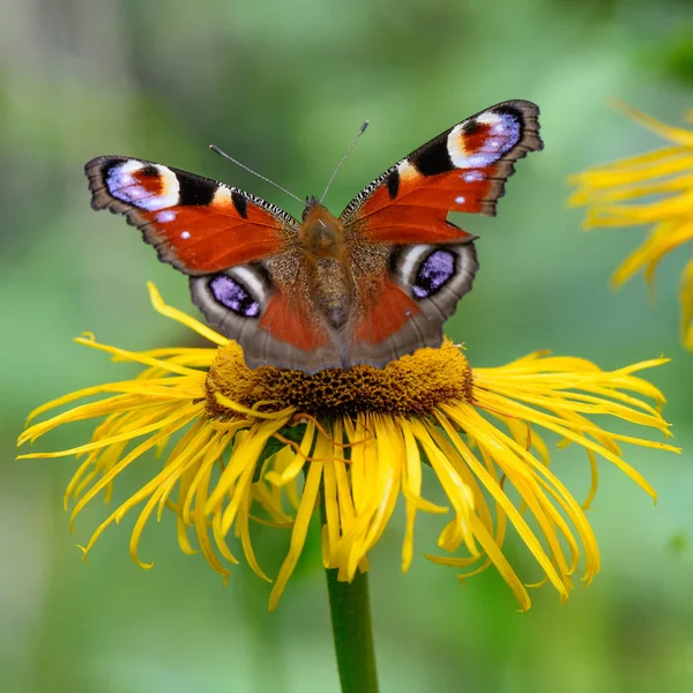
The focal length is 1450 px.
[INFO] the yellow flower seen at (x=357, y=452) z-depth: 0.161 m
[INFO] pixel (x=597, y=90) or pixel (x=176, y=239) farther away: pixel (x=597, y=90)
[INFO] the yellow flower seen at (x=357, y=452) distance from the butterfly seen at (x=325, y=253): 0.028 m
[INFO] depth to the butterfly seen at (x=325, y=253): 0.176 m
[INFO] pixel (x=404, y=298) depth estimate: 0.168 m
